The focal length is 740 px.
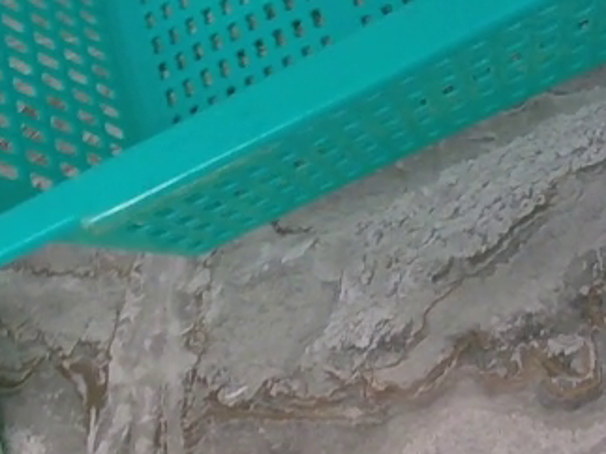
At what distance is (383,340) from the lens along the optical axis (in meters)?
0.255

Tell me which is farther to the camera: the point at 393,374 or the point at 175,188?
the point at 393,374

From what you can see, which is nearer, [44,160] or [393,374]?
[393,374]

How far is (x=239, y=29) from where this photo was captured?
33.0cm

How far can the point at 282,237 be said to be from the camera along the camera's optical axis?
0.287 metres

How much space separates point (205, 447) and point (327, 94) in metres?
0.152

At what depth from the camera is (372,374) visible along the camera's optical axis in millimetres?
252

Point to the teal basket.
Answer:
[340, 121]

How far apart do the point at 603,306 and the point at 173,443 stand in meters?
0.162

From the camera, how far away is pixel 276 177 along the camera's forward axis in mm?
244

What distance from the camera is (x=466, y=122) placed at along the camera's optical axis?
0.867 feet

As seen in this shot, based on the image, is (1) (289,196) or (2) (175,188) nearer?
(2) (175,188)

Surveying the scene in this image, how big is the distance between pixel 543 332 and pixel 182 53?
0.655 ft

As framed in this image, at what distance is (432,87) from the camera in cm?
21.9

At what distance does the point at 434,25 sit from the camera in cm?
16.7

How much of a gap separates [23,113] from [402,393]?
16.4cm

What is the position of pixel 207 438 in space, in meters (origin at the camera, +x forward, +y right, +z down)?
(0.268, -0.035, 0.078)

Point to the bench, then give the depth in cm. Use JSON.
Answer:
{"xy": [563, 426], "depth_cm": 22.0}

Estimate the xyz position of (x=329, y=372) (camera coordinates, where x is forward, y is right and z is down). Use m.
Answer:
(0.259, 0.010, 0.052)
